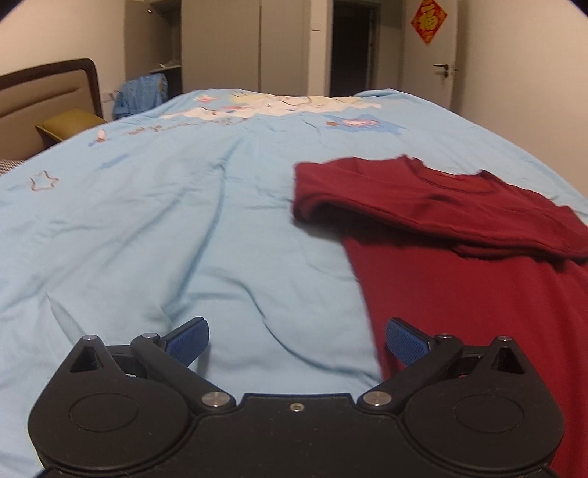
Operator: Between the white door located at (x=430, y=66) and the surface at (x=407, y=288), which is further from where the shot was taken?
Robot: The white door located at (x=430, y=66)
Operator: Please tell me whether the surface at (x=327, y=108) or the surface at (x=223, y=205) is farther from the camera.
Robot: The surface at (x=327, y=108)
Operator: Depth difference? the dark doorway located at (x=350, y=48) vs. the blue garment located at (x=142, y=93).
Robot: 1.45 m
Operator: For the surface at (x=393, y=72) and the surface at (x=193, y=353), whose distance to the camera is larger?
Robot: The surface at (x=393, y=72)
Operator: Find the distance between the surface at (x=112, y=116) and the camera.
Robot: 1.87 m
